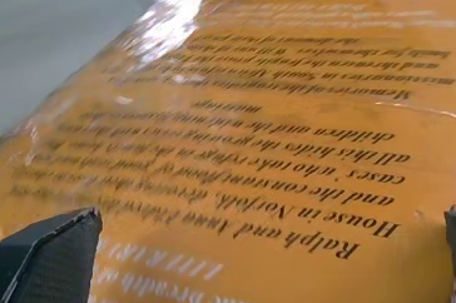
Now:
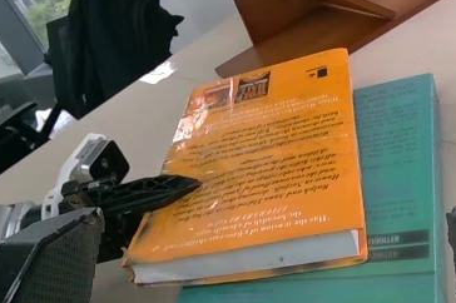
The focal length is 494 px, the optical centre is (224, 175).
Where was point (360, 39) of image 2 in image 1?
out of view
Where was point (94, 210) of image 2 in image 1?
on the gripper
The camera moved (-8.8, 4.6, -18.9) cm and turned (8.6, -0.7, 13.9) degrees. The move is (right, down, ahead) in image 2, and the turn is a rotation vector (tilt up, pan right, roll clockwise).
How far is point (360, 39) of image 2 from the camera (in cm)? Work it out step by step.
In image 1: out of view, so can't triangulate
Depth ~ 55.5 cm
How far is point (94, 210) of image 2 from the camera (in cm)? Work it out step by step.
In image 1: it moves with the camera, so can't triangulate
Depth ~ 10.5 cm
